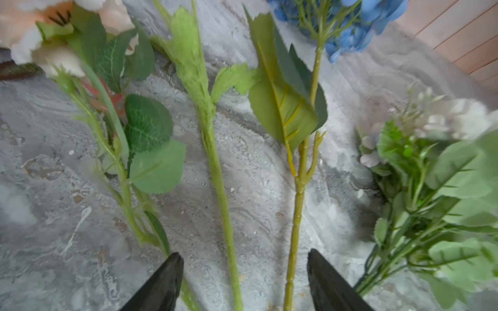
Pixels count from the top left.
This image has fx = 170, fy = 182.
On the wrist camera, does the arm need to shift up or down to be pointed dead at the fuzzy green stem at column 215, row 161? Return JSON. Answer: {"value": "up"}
Looking at the gripper, is the fuzzy green stem at column 215, row 161 off to its left or its right? Return JSON. Answer: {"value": "left"}
